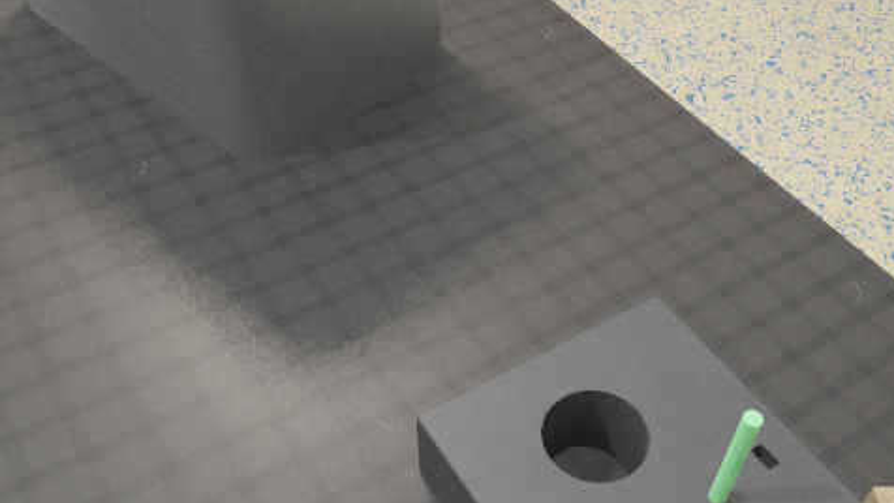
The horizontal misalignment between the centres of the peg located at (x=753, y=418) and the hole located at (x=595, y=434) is 0.04 m.
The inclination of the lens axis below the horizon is 46°.
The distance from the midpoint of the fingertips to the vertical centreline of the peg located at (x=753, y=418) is 0.10 m.
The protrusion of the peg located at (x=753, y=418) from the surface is 0.04 m.
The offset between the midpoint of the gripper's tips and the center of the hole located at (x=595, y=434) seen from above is 0.10 m.
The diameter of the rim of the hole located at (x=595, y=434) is 0.03 m.
